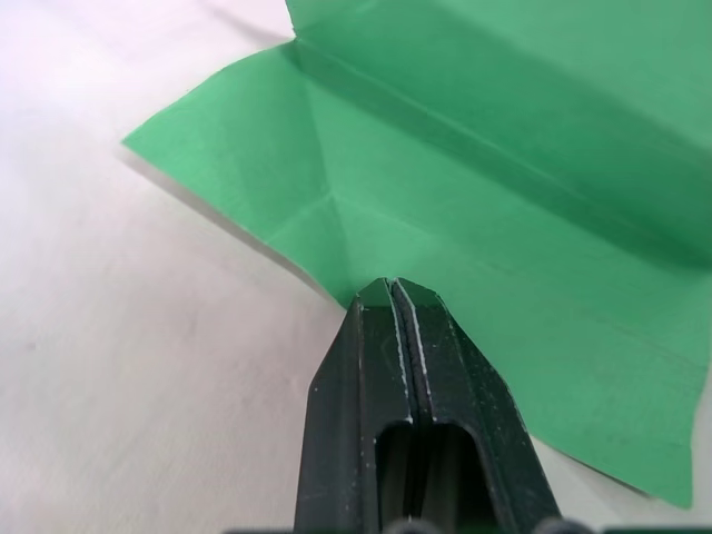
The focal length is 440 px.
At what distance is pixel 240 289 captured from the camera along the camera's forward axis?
0.332 ft

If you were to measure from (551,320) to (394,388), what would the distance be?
2.45 inches

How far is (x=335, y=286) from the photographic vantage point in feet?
0.324

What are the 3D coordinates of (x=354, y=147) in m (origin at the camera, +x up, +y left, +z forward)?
(0.031, 0.001, 0.115)

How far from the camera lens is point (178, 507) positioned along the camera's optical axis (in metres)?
0.081

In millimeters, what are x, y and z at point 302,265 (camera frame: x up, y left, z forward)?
(0, 12, 99)

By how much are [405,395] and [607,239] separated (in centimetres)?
8.8

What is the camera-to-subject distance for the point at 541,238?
0.378ft

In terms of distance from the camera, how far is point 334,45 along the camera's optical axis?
0.115m

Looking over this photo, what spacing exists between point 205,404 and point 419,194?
71 millimetres

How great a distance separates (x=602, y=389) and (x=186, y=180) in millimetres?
107

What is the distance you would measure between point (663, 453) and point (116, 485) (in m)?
0.114

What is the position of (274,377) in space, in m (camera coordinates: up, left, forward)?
(-0.024, 0.018, 0.094)

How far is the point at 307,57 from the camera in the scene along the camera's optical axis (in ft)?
0.388

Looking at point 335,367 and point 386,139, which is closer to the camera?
point 335,367

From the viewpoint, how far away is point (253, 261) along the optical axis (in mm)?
102

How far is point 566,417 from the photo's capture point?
96 millimetres

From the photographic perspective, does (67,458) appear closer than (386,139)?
Yes

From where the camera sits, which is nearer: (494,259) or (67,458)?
(67,458)

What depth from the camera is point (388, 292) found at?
0.273 feet

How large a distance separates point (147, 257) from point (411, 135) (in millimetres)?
74
